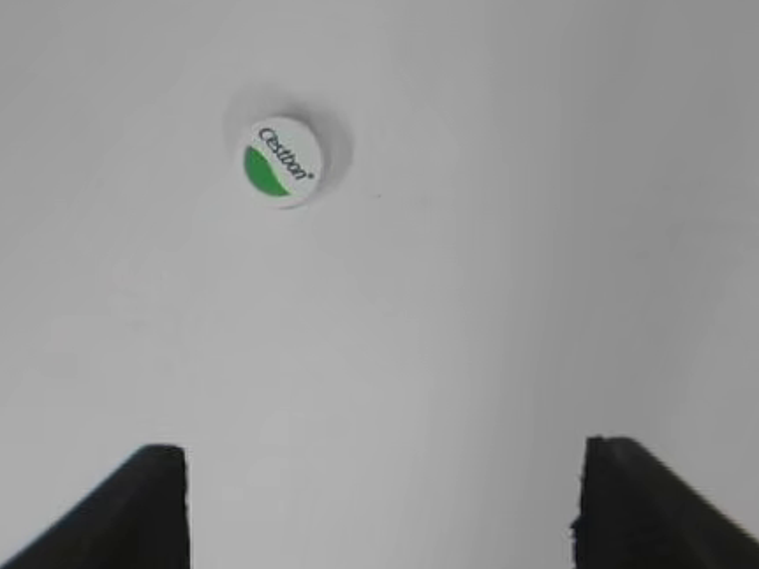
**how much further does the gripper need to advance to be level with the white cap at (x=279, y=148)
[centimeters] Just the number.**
18.3

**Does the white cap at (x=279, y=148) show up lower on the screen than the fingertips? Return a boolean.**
False

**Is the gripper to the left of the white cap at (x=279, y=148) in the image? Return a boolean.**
False

